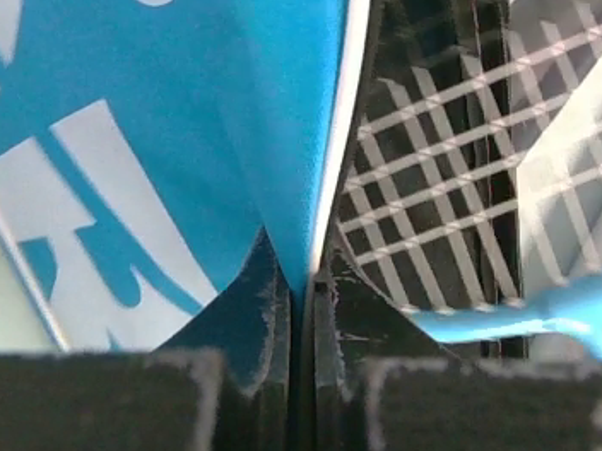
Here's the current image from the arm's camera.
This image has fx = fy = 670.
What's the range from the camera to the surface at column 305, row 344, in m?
0.091 meters
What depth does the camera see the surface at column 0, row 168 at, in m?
0.245 meters
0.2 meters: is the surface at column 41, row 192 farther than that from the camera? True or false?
True
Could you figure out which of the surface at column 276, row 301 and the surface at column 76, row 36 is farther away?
The surface at column 76, row 36
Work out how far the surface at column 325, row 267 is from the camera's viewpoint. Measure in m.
0.113 meters
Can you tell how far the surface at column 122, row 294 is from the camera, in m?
0.250 meters
